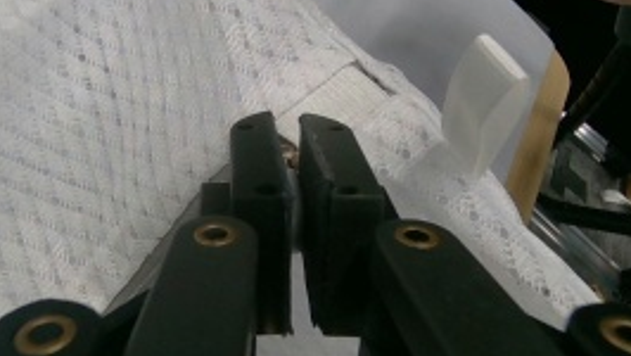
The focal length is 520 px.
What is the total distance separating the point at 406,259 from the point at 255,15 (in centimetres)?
13.0

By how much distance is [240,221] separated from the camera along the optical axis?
0.261 ft

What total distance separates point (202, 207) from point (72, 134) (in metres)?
0.07

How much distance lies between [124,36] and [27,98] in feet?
0.12

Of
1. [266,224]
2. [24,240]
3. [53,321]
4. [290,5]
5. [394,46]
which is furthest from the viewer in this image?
[394,46]

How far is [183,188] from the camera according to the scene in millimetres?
157

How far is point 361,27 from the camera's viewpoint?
243mm

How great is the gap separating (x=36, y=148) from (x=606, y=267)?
157.8 centimetres

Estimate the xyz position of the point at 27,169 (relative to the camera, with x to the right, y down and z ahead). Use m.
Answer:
(-0.078, -0.002, 0.132)

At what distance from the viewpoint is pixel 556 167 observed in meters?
1.56

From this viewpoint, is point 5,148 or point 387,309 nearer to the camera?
point 387,309

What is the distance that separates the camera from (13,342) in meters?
0.06

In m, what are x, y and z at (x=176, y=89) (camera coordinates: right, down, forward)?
(-0.045, -0.029, 0.164)

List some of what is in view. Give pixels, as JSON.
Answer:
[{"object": "small white tag", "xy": [487, 93]}]

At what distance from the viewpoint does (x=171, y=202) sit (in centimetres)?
15.4

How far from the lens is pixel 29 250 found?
128 mm

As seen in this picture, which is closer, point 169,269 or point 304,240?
point 169,269

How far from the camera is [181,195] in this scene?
156 millimetres
